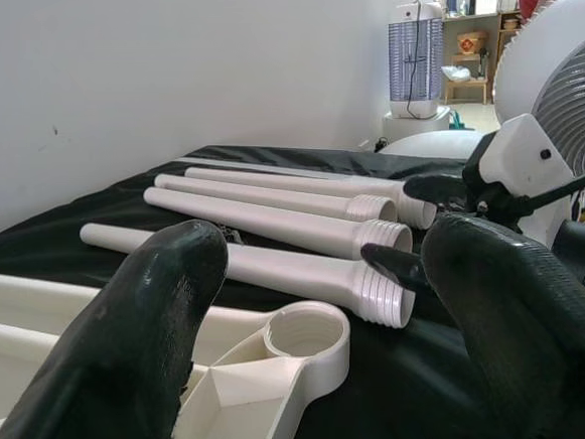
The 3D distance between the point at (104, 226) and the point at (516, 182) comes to 41.7 centimeters.
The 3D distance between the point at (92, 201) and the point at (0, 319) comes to 29.3 centimeters.
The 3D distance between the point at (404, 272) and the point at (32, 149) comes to 54.6 centimeters.
